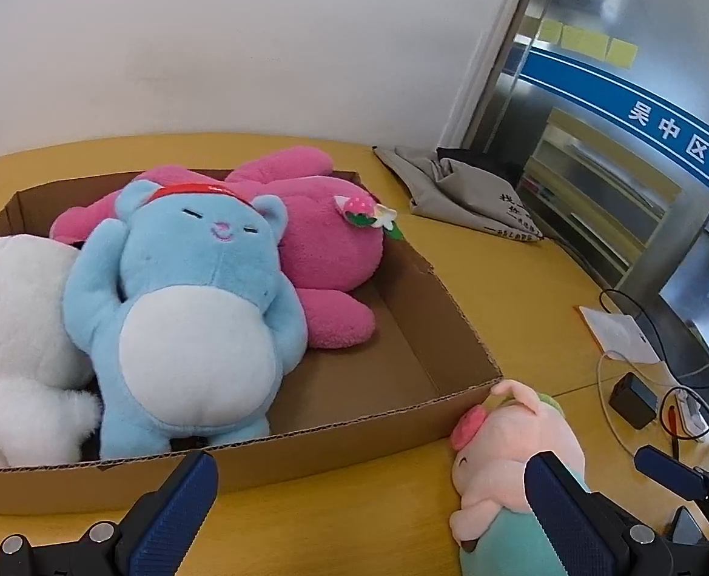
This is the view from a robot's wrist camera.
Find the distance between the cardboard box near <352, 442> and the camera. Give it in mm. 223 mm
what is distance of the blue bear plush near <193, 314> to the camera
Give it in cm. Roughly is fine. 20 cm
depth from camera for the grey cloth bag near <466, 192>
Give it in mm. 699 mm
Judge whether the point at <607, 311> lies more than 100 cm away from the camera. No
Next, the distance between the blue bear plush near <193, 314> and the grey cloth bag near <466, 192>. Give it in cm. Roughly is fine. 62 cm
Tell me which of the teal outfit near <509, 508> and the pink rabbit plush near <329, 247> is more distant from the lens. The pink rabbit plush
